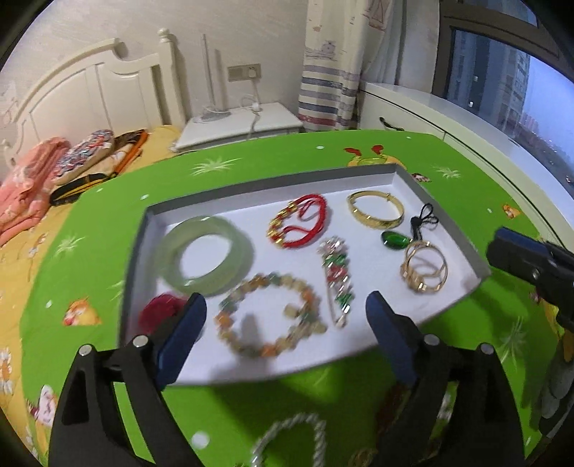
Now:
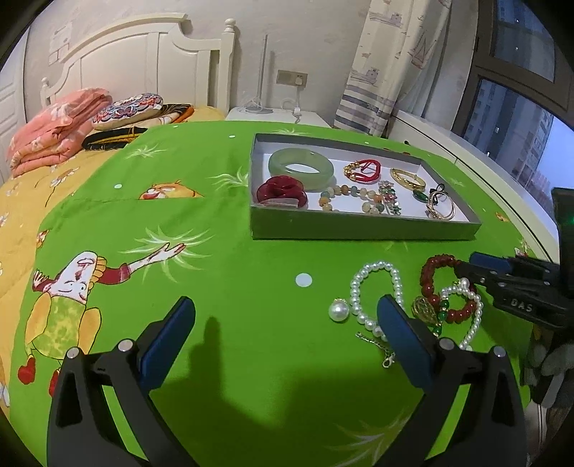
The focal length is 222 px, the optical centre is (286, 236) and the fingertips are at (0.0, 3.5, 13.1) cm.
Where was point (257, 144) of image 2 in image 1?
[153, 220]
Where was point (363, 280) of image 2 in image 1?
[269, 444]
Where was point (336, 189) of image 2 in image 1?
[245, 287]
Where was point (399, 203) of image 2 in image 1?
[354, 276]
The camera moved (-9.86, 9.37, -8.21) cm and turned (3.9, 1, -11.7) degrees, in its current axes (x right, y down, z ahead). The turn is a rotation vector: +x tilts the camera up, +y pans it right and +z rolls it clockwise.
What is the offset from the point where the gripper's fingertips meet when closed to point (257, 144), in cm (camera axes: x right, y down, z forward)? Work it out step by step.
In image 1: (153, 220)
Lens distortion: too large to triangulate
Estimated depth ≈ 27.4 cm
Right of the camera ≈ -3.9 cm
Down from the camera ≈ -12.2 cm
From the fingertips = (right, down, depth) - fingertips = (-3.9, -12.2, 27.4) - (0.0, 3.5, 13.1) = (-3.9, -15.7, 14.3) cm
Between the fingers? no
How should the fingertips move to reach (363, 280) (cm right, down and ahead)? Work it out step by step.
In image 1: (269, 444)
Lens distortion: too large to triangulate
Estimated depth ≈ 16.5 cm
Right of the camera ≈ 6.1 cm
Down from the camera ≈ 3.5 cm
From the fingertips = (right, down, depth) - fingertips = (6.1, 3.5, 16.5) - (0.0, 3.5, 13.1) = (6.1, 0.0, 3.4) cm
Between the fingers? no
